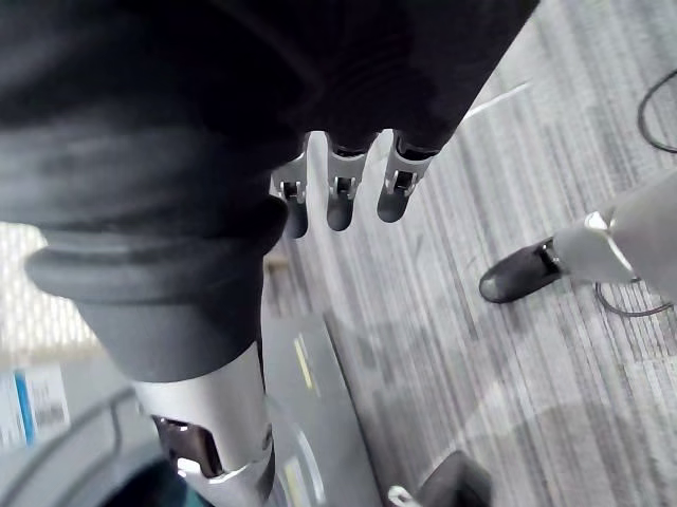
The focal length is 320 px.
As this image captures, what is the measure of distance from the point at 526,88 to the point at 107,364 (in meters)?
0.748

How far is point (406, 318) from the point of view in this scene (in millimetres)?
665

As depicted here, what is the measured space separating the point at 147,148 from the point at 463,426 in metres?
0.706

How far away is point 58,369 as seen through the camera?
0.339 m

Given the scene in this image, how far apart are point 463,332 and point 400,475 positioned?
0.340 m

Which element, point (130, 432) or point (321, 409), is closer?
point (130, 432)

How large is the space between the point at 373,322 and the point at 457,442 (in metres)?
0.273

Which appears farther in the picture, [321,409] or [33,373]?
[321,409]

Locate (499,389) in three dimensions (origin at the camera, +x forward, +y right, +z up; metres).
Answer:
(0.574, 0.305, -0.220)

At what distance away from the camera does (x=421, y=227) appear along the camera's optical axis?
648 mm

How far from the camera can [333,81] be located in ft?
0.209

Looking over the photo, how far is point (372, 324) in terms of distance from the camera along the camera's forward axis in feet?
2.319

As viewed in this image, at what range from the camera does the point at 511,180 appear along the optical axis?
1.852 ft

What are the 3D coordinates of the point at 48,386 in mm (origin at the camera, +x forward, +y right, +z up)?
(328, -287, -123)

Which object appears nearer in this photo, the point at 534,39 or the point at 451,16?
the point at 451,16

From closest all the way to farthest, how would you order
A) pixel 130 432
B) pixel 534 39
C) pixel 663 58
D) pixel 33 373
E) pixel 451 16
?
pixel 451 16
pixel 33 373
pixel 130 432
pixel 663 58
pixel 534 39

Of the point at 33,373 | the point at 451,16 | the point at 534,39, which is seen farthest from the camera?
the point at 534,39

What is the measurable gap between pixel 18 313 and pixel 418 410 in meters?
0.656

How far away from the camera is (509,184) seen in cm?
56.7

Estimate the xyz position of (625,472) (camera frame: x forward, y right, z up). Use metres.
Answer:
(0.480, 0.454, -0.316)

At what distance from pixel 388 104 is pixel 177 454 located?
9.1 cm

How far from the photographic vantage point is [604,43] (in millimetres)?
494

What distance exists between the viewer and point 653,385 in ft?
1.529
